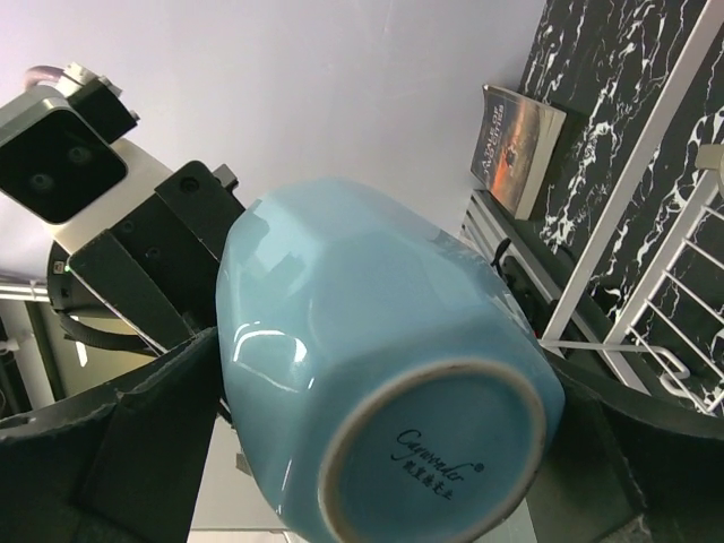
left/right distance from the fingertips to the light blue cup
Reply in plain English. -> It's 0.006m right.
